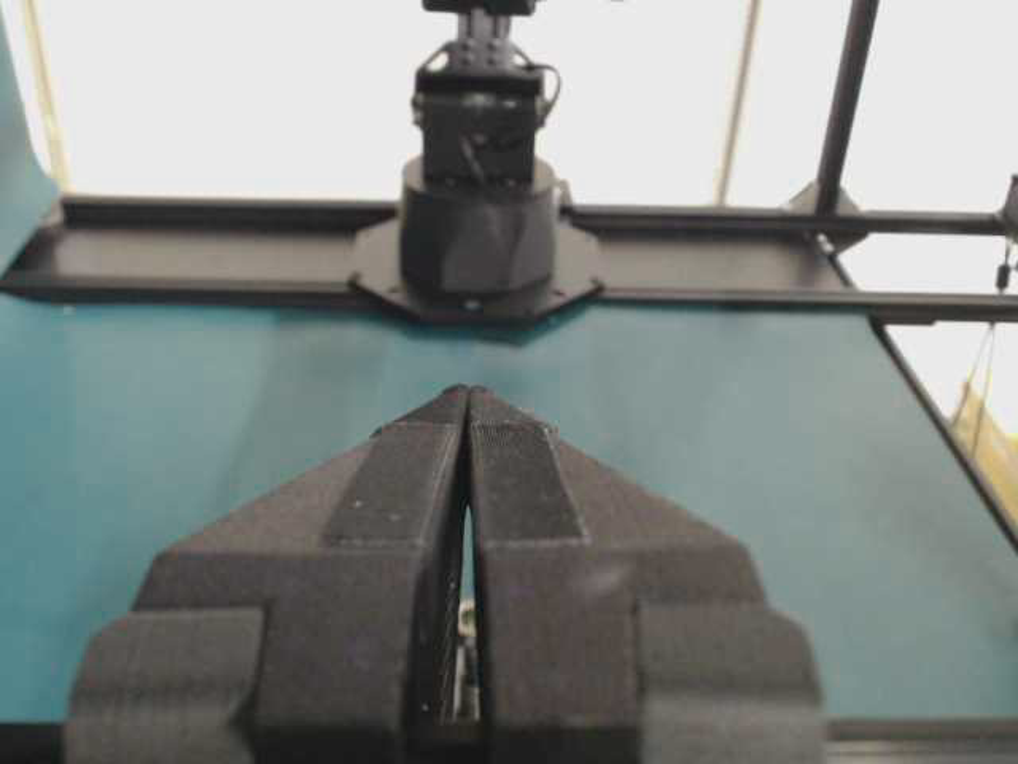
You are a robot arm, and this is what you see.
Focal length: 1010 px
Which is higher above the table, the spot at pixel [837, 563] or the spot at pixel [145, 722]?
spot at pixel [145, 722]
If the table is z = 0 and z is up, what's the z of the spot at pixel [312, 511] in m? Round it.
0.32
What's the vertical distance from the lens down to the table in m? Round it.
0.37
